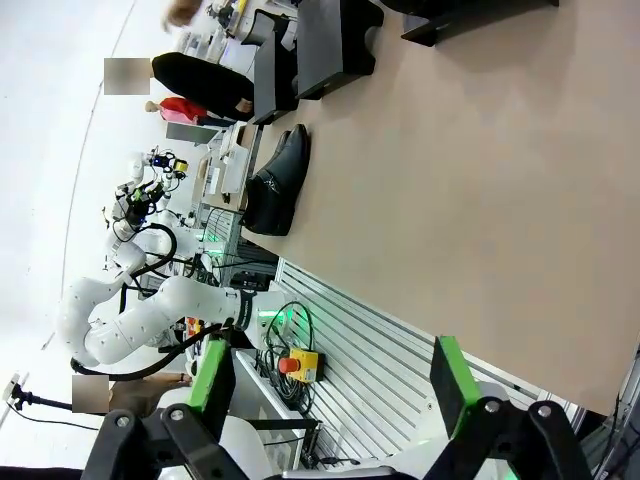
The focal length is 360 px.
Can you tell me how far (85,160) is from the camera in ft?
13.579

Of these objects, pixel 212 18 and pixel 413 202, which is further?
pixel 212 18

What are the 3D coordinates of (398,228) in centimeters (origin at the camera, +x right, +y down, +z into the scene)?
(10.7, -2.6, 49.0)

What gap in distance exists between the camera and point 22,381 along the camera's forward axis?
272.9 centimetres

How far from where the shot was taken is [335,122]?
726mm

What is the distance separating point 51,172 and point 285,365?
4930 mm

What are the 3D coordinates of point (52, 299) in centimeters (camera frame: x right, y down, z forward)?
(-384.4, 74.5, 415.6)

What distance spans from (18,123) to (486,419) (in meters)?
5.762

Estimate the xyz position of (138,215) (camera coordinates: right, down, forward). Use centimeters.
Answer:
(-61.3, -10.8, 111.2)

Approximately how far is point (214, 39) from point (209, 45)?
124mm

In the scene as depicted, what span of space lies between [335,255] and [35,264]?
5.264 meters

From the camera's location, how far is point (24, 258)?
389.6 centimetres

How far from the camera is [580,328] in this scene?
24.4cm

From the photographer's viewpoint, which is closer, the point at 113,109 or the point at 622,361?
the point at 622,361

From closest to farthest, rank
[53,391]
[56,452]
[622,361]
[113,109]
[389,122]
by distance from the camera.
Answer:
[622,361] < [389,122] < [56,452] < [53,391] < [113,109]

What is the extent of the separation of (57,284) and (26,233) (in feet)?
2.845

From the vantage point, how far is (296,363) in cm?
85.8

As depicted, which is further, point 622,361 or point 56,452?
point 56,452

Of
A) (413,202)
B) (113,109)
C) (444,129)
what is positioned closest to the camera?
(444,129)

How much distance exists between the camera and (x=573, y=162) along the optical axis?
268 mm

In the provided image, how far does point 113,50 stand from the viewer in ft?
13.177

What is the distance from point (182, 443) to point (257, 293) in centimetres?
103.8

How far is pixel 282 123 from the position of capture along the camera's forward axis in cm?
104.3
